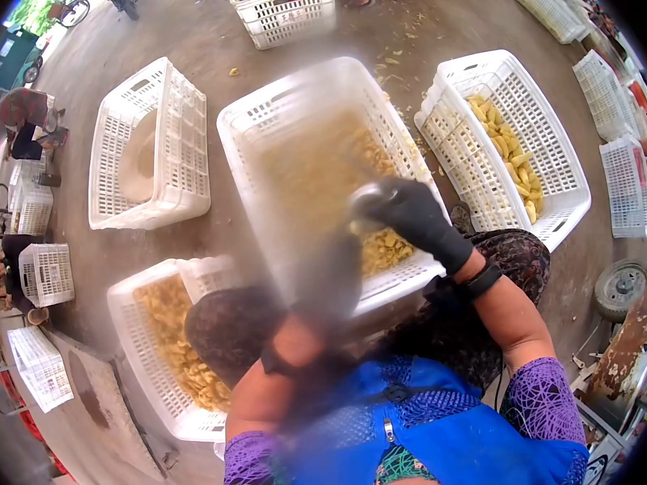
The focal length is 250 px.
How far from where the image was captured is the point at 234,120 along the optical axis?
1.684 ft

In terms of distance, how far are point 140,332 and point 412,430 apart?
2.580ft

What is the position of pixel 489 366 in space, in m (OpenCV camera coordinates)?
(0.271, 0.196, 0.297)

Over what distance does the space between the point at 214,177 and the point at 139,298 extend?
1.561 feet

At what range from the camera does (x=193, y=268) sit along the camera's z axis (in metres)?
0.55

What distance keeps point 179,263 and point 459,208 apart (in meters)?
0.75

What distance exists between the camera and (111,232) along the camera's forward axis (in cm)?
83.1

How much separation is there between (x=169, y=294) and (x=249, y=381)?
1.638 feet

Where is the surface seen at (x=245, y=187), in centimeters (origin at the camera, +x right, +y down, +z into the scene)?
(-15.5, -11.2, 47.5)

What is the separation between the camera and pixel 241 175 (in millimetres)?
479

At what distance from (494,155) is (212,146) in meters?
0.85

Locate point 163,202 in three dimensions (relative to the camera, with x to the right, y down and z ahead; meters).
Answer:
(-0.409, -0.105, 0.537)

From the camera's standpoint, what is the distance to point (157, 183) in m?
0.50

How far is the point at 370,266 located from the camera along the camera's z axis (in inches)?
13.90

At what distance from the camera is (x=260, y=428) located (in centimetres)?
25.5

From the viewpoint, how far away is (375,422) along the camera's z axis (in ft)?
0.76

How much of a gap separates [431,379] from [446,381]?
0.03 meters

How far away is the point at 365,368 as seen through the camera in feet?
1.03
